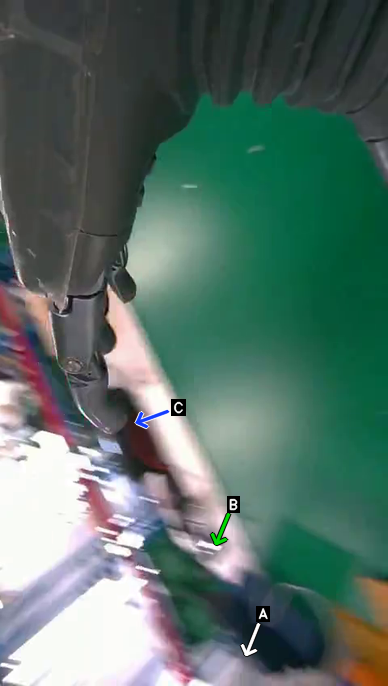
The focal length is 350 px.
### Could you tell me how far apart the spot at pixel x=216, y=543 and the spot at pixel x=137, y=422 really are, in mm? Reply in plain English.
It's about 375 millimetres.

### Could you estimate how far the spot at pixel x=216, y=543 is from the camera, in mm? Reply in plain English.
About 908 millimetres from the camera.

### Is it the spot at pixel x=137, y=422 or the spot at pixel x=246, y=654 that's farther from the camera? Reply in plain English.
Looks like the spot at pixel x=137, y=422.

